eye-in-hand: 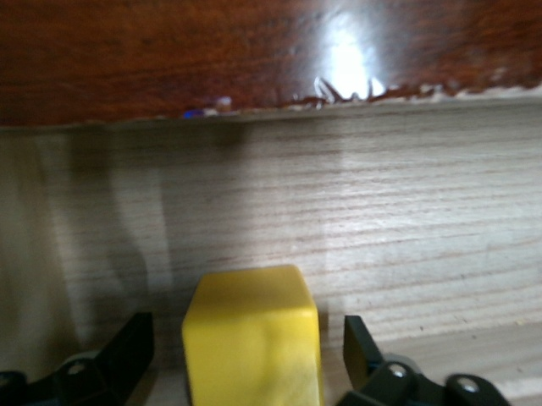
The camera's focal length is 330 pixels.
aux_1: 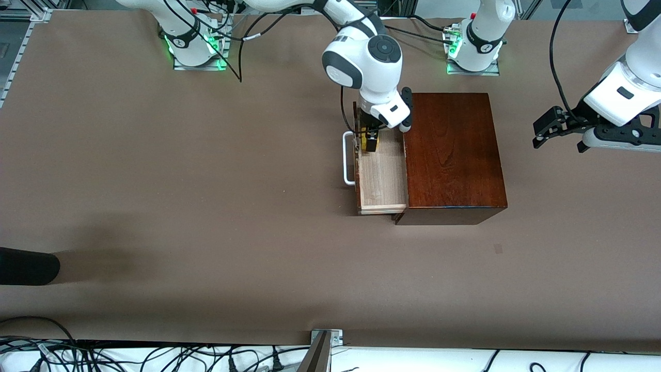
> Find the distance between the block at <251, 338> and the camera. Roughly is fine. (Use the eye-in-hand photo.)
5 inches
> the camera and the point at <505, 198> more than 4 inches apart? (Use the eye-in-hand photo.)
Yes
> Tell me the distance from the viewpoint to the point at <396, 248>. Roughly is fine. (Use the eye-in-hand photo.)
7 inches
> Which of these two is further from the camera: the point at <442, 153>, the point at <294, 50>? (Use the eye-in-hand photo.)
The point at <442, 153>
